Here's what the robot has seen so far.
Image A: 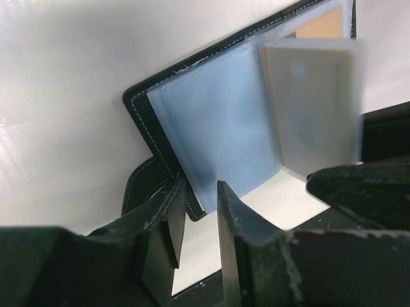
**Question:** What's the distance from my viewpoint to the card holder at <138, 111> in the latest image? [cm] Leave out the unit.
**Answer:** 12.6

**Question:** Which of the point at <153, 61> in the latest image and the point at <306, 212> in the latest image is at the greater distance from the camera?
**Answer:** point at <306, 212> in the latest image

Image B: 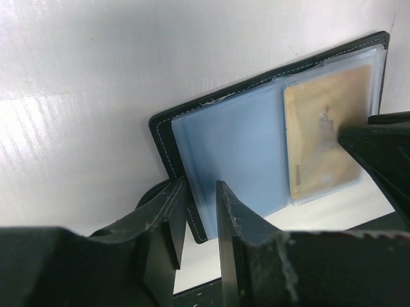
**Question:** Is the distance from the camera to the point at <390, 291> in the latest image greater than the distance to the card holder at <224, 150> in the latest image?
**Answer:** nope

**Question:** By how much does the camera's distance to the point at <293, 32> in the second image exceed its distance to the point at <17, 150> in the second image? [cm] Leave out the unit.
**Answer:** 2.3

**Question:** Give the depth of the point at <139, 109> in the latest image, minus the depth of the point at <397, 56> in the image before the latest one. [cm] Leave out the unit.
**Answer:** -8.4

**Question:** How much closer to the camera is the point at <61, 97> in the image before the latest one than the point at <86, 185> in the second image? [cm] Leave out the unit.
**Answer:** 2.2

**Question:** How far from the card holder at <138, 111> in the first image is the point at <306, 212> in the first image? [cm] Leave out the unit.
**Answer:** 20.1

